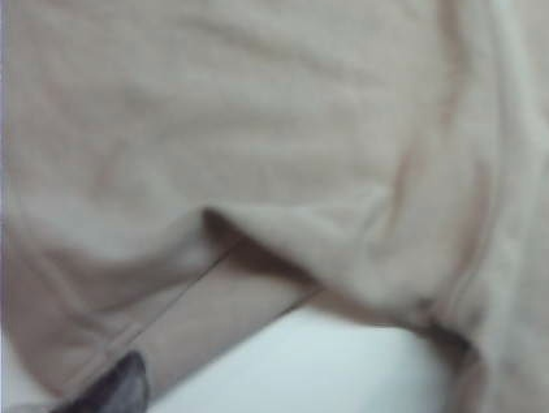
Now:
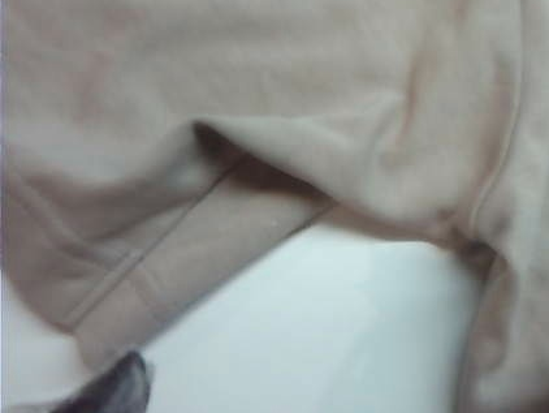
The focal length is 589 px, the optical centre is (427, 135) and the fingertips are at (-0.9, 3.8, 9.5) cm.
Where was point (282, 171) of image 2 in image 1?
[278, 256]
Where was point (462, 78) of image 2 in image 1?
[445, 179]
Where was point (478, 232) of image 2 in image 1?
[453, 323]
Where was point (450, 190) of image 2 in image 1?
[430, 282]
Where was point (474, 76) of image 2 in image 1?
[455, 177]
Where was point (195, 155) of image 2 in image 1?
[200, 237]
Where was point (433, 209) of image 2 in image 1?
[414, 298]
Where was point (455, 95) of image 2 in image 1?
[438, 194]
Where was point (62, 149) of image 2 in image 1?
[79, 225]
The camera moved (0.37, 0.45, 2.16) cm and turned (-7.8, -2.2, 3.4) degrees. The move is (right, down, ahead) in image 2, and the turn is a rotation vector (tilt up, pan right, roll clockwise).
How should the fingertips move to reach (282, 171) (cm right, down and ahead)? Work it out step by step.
In image 1: (278, 256)
Lens distortion: small
Without the rotation = (278, 256) rotated by (7.8, 2.2, -3.4) degrees = (309, 181)
Parallax in x = 309 - 282 = 27 px
Pixels from centre = 309 - 427 = -118 px
Depth = (focal length * move right - pixels from centre * move ahead) / parallax = (589 * 0.37 - (-118) * 2.16) / 27 = (217.93 - (-254.88)) / 27 = 472.81 / 27 = 17.5 cm
Right of the camera = (x - centre x) * depth / focal length = (282 - 427) * 17.5 / 589 = -4.3 cm
Down from the camera = (y - centre y) * depth / focal length = (171 - 135) * 17.5 / 589 = 1.1 cm
From the fingertips = (right, down, depth) - fingertips = (-4.3, 1.1, 17.5) - (-0.9, 3.8, 9.5) = (-3.4, -2.7, 8.0) cm
Would closing now pinch that exact spot? no
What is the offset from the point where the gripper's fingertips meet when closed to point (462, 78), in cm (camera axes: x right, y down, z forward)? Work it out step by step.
In image 1: (445, 179)
Lens distortion: small
Without the rotation = (445, 179) rotated by (7.8, 2.2, -3.4) degrees = (468, 97)
Parallax in y = 97 - 78 = 19 px
Pixels from centre = 97 - 135 = -38 px
Depth = (focal length * move down - pixels from centre * move ahead) / parallax = (589 * 0.45 - (-38) * 2.16) / 19 = (265.05 - (-82.08)) / 19 = 347.13 / 19 = 18.3 cm
Right of the camera = (x - centre x) * depth / focal length = (462 - 427) * 18.3 / 589 = 1.1 cm
Down from the camera = (y - centre y) * depth / focal length = (78 - 135) * 18.3 / 589 = -1.8 cm
From the fingertips = (right, down, depth) - fingertips = (1.1, -1.8, 18.3) - (-0.9, 3.8, 9.5) = (2.0, -5.6, 8.8) cm
Would closing now pinch that exact spot? no
